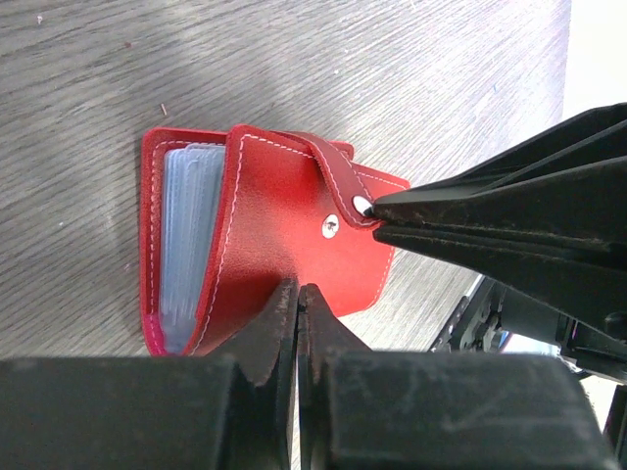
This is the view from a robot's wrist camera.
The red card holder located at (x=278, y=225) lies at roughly 0.133 m from the camera.
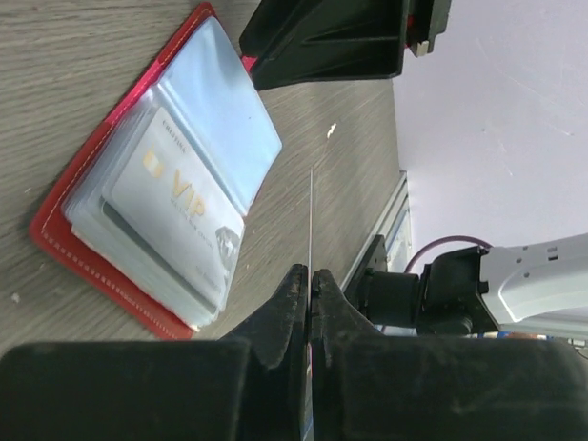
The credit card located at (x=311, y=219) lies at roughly 0.362 m from the camera.
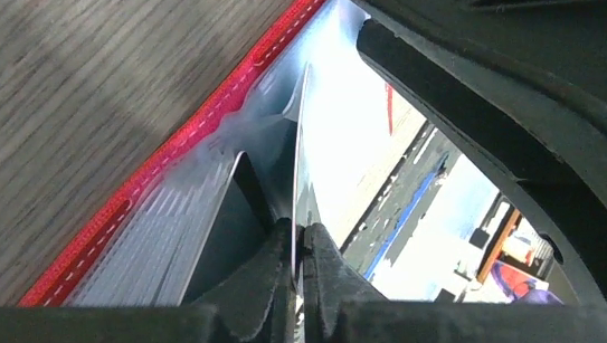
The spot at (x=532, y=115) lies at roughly 0.089 m from the camera.
